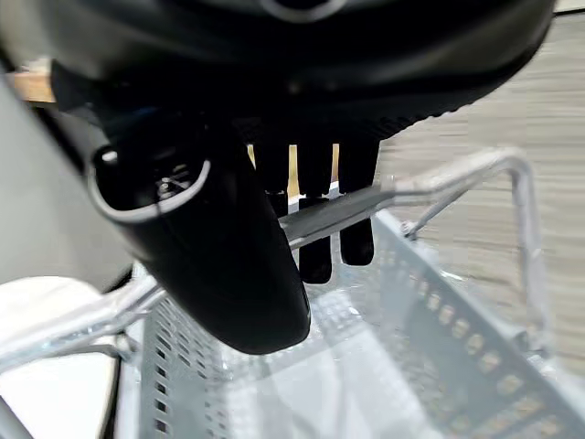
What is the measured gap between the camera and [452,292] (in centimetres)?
21.4

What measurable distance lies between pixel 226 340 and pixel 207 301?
0.019m

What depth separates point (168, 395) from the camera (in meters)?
0.218

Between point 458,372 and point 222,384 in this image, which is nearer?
point 458,372

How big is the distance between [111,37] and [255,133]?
0.035 meters

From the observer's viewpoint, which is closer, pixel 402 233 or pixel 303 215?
pixel 303 215

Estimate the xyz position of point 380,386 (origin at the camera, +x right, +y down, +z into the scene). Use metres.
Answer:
(0.099, 0.176, 0.307)

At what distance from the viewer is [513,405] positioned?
182 mm

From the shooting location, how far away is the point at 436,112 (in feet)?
0.215

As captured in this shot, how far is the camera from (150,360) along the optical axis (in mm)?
211

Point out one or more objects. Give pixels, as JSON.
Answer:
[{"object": "metal handle", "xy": [430, 188]}]

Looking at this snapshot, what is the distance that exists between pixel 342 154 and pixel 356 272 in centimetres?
26.5

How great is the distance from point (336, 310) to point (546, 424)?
0.237m

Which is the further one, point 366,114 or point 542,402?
point 542,402

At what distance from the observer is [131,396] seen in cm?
18.3

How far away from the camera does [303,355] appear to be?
13.82 inches

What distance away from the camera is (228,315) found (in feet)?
0.234

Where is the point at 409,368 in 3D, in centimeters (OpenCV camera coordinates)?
(12.4, 14.8, 29.2)
